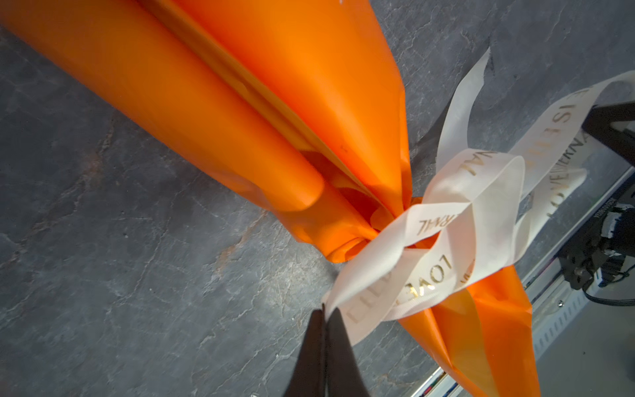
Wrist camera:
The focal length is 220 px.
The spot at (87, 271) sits 15.0 cm from the camera.
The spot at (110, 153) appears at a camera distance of 14.4 cm.
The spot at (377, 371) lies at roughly 23.7 cm from the camera.
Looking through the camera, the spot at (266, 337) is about 19.4 cm away.
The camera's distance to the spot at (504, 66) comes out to 23.1 cm.
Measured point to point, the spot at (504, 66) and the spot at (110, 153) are 35.1 cm apart.
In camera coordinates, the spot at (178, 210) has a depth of 16.1 cm.
